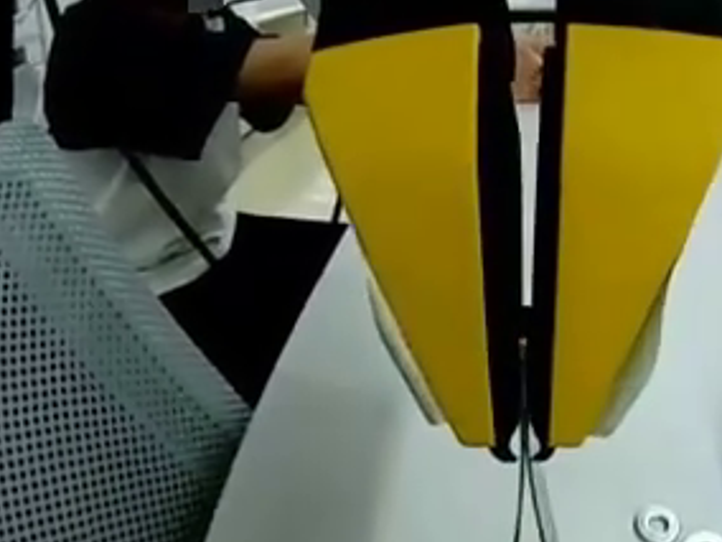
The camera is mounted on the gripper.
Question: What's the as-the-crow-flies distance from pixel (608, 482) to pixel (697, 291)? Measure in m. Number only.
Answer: 0.144

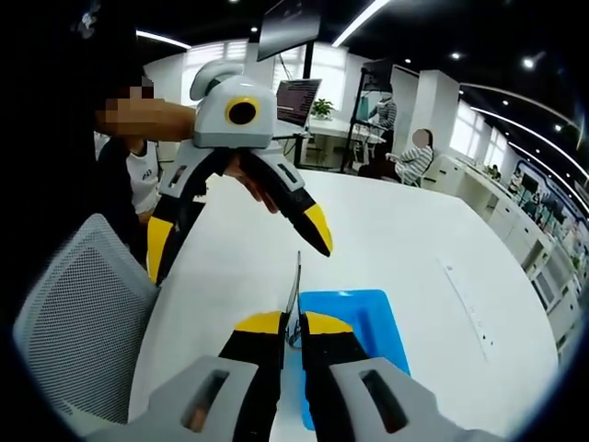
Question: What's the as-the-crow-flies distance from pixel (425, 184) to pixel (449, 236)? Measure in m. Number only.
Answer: 3.709

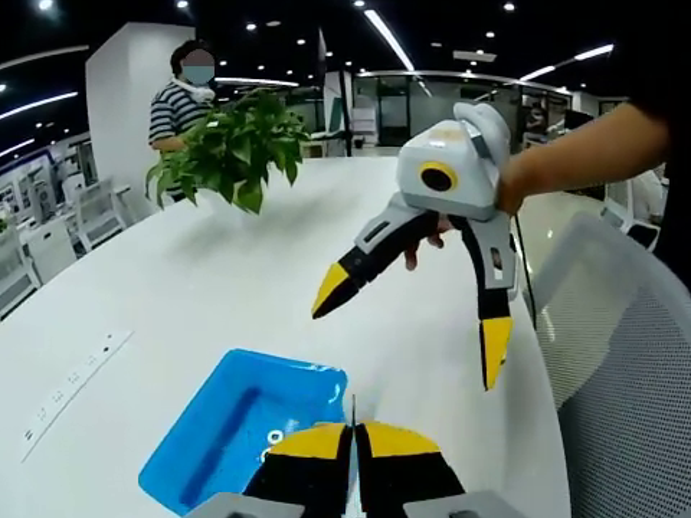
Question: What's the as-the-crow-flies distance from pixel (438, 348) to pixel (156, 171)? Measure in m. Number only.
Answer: 0.672

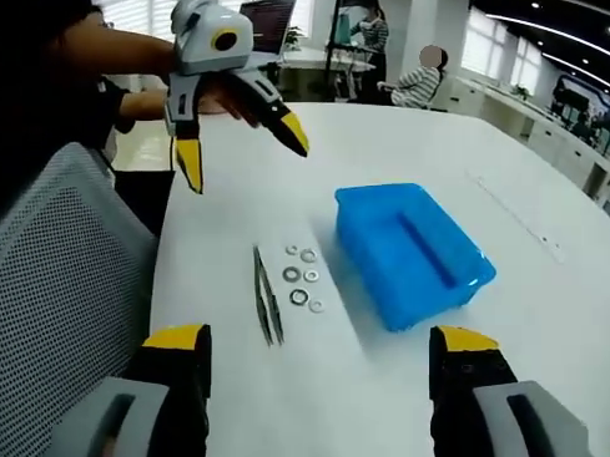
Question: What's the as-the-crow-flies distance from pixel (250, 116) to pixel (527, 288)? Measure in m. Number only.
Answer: 0.425

